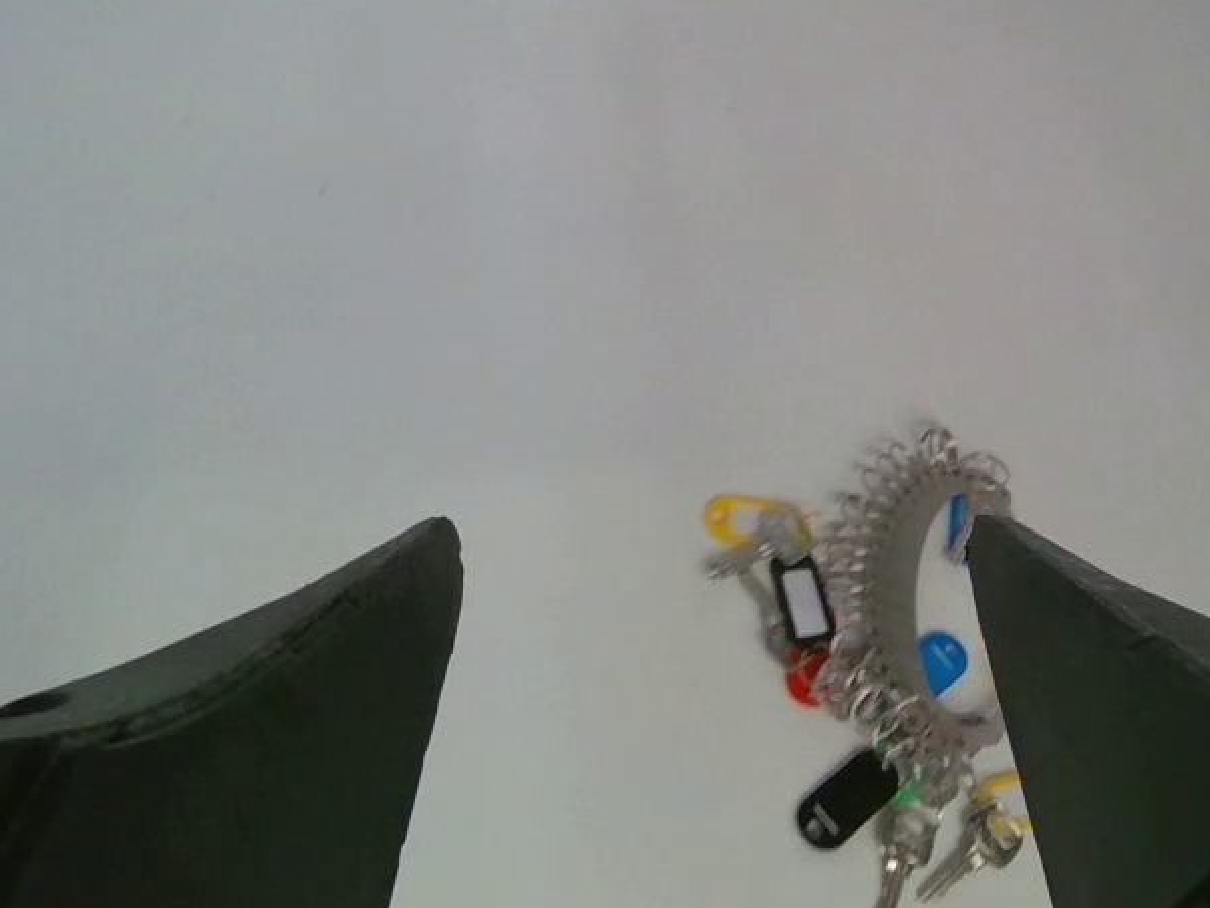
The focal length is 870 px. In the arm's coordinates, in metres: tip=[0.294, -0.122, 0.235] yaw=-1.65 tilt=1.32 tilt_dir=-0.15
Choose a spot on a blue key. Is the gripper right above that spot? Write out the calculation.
Blue key: pixel (943, 651)
Where the gripper would land: (589, 708)
Offset right in the image ≈ 0.157 m
Offset up in the image ≈ 0.028 m
Image right, in the arm's axes = (cos(yaw), sin(yaw)) = (cos(-1.65), sin(-1.65)) = (-0.079, -0.997)
Image up, in the arm's axes = (-sin(yaw), cos(yaw)) = (0.997, -0.079)
Move = offset right × image right + offset up × image up = 0.157 × (-0.079, -0.997) + 0.028 × (0.997, -0.079) = (0.016, -0.159) m
Goal = tip + move = (0.294, -0.122) + (0.016, -0.159) = (0.310, -0.281) m
Distance to move = √(0.016² + (-0.159)²) = 0.160 m
Lined up (within 0.02 m)? 0.160 ≥ 0.02, so no
